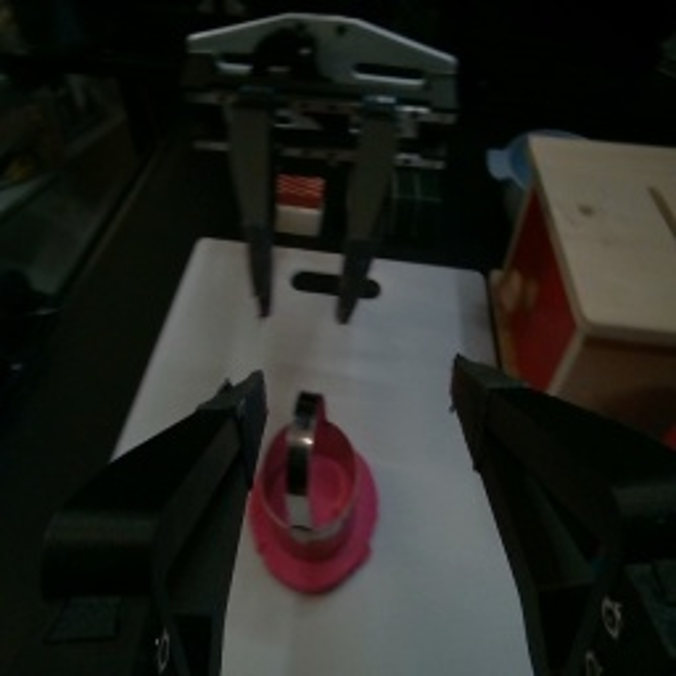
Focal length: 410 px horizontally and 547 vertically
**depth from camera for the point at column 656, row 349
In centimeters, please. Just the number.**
23.0

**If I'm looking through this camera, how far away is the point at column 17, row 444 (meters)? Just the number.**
0.293

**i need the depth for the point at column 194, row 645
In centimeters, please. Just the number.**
9.8

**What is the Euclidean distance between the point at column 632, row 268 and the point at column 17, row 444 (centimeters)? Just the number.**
41.8

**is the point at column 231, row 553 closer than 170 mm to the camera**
Yes.

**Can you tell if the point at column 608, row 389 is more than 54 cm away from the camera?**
No.

